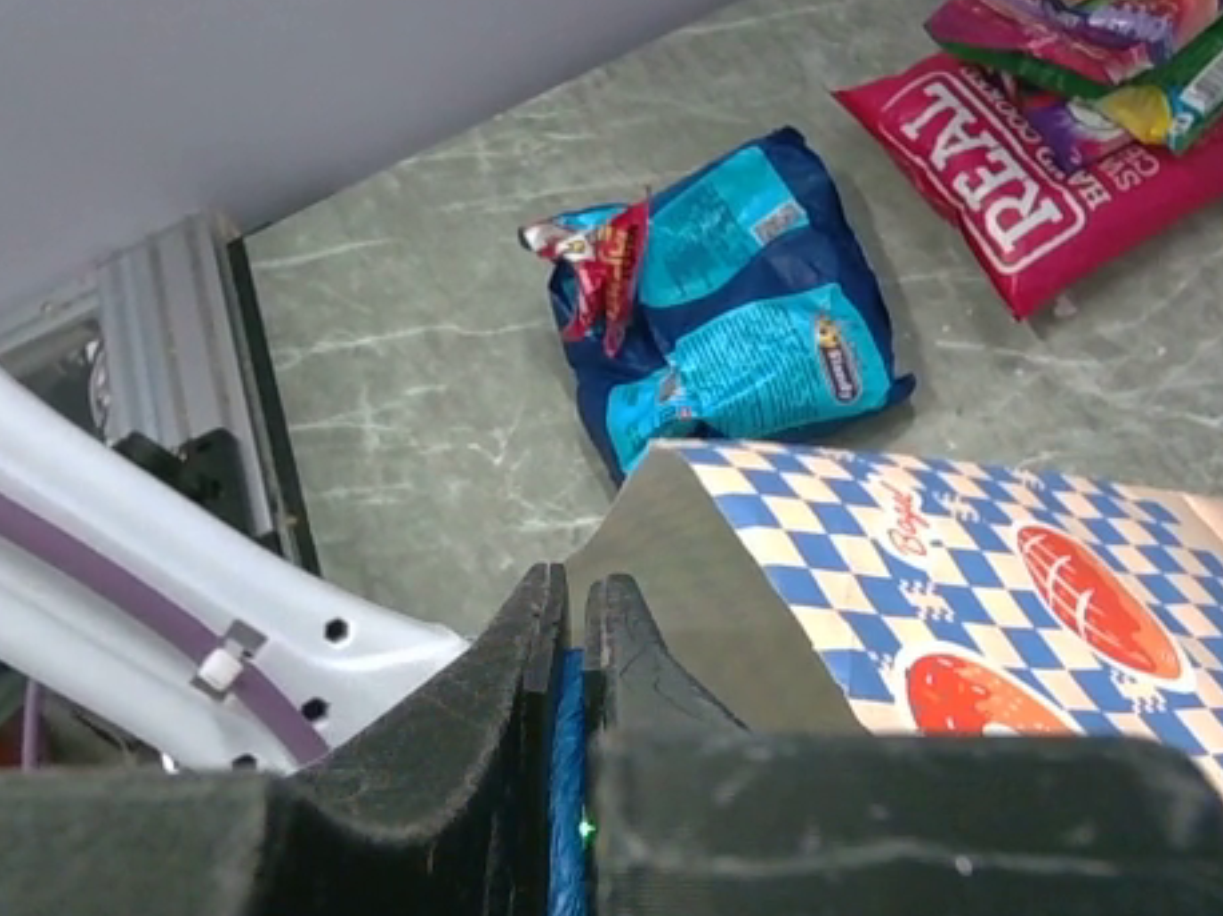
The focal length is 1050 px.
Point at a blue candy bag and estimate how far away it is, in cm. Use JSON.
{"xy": [716, 303], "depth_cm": 55.4}
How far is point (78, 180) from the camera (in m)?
0.695
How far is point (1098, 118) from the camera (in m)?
0.533
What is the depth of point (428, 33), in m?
0.696
